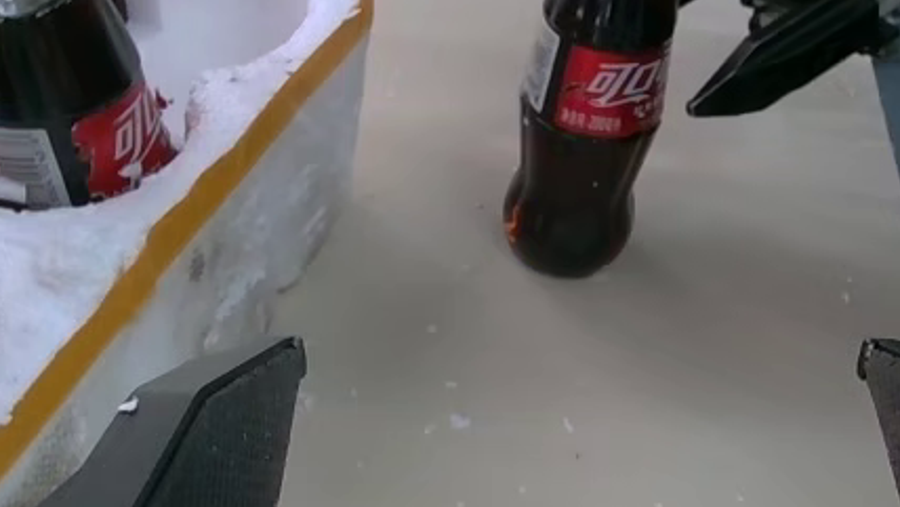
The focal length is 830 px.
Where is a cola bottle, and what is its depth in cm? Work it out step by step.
Position in the image: (589, 104)
Endpoints: (544, 25), (669, 44)
Apparent span = √((669 − 544)² + (44 − 25)²) = 126 px
Real span ≈ 4.4 cm
Distance from the camera = focal length × real span ÷ apparent span = 830 × 4.4 ÷ 126 = 29.0 cm
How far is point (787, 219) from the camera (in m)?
0.398
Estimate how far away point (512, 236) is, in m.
0.354
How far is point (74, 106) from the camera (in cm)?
21.0
